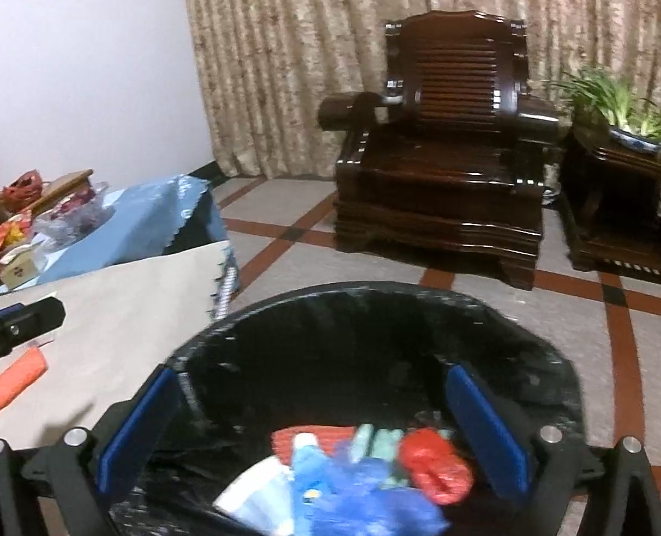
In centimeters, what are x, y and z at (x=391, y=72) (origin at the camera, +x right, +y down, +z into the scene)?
(31.0, -95.2, 141.9)

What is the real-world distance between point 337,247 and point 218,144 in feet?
5.499

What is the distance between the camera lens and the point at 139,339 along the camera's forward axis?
0.359 meters

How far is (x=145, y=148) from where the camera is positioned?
6.466 feet

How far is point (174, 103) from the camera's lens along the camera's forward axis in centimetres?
208.4

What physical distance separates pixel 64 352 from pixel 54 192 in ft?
4.246

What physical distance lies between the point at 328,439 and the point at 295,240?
4.169 feet

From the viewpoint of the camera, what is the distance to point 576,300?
0.938 meters

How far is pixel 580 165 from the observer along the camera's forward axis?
1.092 meters

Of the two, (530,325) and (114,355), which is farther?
(530,325)

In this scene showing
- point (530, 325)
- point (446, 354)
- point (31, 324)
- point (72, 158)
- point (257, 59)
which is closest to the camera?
point (31, 324)

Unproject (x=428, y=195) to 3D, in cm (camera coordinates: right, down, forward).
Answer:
(33.2, -24.5, 108.6)

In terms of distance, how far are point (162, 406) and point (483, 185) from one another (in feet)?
3.523

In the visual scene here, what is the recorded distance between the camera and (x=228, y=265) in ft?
1.723

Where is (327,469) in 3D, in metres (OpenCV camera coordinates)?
(-0.001, 0.186, 0.270)

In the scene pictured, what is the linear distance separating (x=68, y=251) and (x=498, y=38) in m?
1.826

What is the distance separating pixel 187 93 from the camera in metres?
2.155

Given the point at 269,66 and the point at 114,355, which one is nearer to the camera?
the point at 114,355

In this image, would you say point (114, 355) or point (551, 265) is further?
point (551, 265)

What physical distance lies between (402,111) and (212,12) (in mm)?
1676

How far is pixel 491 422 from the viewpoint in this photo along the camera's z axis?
77 millimetres

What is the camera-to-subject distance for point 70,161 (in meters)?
1.495

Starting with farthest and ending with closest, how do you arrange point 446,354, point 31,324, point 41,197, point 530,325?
point 41,197 > point 530,325 > point 446,354 > point 31,324
